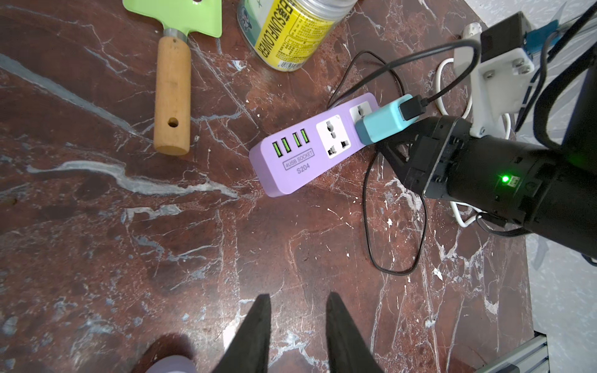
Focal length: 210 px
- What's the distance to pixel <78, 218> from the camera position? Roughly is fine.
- 14 cm
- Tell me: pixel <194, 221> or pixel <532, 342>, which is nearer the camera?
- pixel <194, 221>
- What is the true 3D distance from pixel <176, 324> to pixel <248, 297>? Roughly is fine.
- 5 cm
